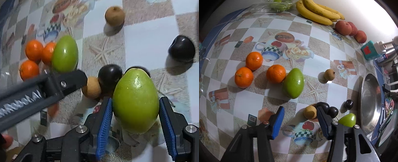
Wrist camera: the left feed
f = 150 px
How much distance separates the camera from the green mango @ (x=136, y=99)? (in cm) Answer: About 10.1 cm
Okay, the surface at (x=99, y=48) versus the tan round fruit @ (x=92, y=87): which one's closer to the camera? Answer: The tan round fruit @ (x=92, y=87)
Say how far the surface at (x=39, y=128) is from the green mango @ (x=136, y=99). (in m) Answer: About 0.205 m
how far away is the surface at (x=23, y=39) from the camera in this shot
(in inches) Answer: About 12.9 in
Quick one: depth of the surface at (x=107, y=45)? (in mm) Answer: About 188 mm
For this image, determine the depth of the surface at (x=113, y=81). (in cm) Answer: About 15.6 cm
